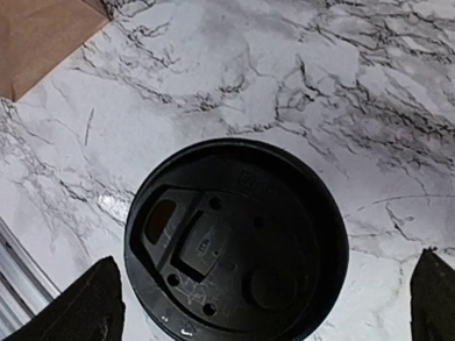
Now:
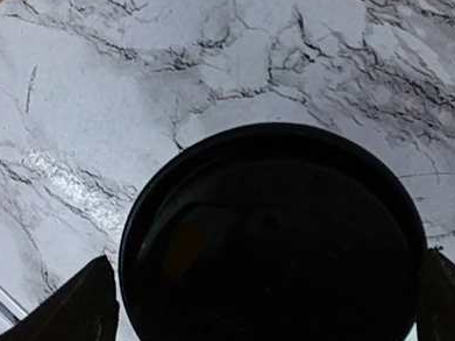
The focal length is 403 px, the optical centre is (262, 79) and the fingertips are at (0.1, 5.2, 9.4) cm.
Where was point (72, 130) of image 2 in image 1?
[121, 159]
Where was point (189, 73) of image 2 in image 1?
[212, 113]
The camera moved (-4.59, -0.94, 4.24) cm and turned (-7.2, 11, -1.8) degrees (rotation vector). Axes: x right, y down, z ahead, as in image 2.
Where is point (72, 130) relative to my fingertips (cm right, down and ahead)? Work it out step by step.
Match in image 1: (121, 159)
Lens distortion: too large to triangulate
Depth by eye ≈ 21.4 cm
Right of the camera ≈ -11.0 cm
Down from the camera ≈ 3.0 cm
Offset = (right, down, depth) − fingertips = (-11.0, 3.0, 21.4) − (0.1, 5.2, 9.4) = (-11.1, -2.2, 12.0) cm
Between the fingers? no
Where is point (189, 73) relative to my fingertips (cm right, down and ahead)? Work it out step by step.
Match in image 1: (212, 113)
Lens distortion: small
Corrected for the turn = (212, 113) rotated by (7.2, -11, 1.8) degrees = (130, 60)
Parallax in x = 130 − 189 = -59 px
Pixels from centre = 130 − 262 = -132 px
Depth = (focal length × move right − pixels from centre × move ahead) / parallax = (403 × (-4.59) − (-132) × 4.24) / (-59) = (-1849.77 − (-559.68)) / (-59) = -1290.09 / (-59) = 21.9 cm
Right of the camera = (x − centre x) × depth / focal length = (189 − 262) × 21.9 / 403 = -4.0 cm
Down from the camera = (y − centre y) × depth / focal length = (73 − 79) × 21.9 / 403 = -0.3 cm
Offset = (right, down, depth) − fingertips = (-4.0, -0.3, 21.9) − (0.1, 5.2, 9.4) = (-4.1, -5.5, 12.5) cm
Between the fingers? no
